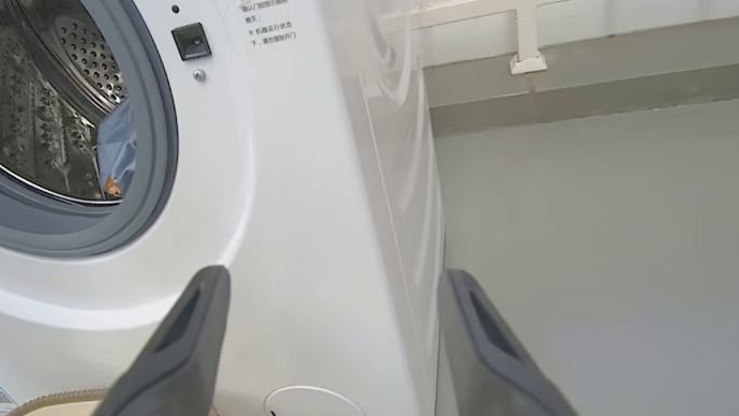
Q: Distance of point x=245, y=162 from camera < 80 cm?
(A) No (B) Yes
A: (B)
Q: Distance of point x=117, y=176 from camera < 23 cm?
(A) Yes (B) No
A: (B)
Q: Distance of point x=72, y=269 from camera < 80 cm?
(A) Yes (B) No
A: (A)
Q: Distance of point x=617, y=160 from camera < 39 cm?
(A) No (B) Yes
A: (A)
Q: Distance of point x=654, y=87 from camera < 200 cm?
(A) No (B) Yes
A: (B)
